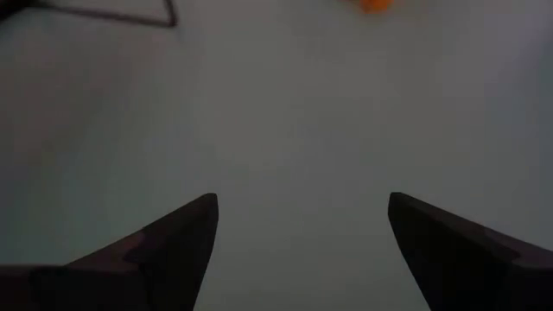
Measured from the camera, point (518, 58) is 0.264 m away.
Along the camera's viewing axis, point (470, 63) is 0.262 m out.
In this image, the depth of point (327, 117) is roughly 0.229 m.
Measured from the camera, point (173, 82) is 0.260 m away.
